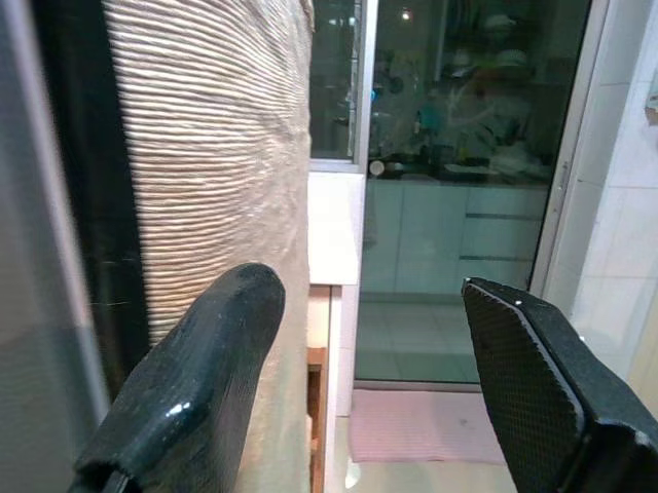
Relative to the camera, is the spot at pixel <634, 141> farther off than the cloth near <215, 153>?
Yes.
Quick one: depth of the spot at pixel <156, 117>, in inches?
About 3.4 inches.
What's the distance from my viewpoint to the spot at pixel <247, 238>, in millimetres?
About 115 millimetres.
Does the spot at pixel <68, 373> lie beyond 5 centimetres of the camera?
Yes.
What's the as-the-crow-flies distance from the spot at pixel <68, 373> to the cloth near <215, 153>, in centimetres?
About 6.6 centimetres.
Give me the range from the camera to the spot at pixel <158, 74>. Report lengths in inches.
About 3.3 inches.
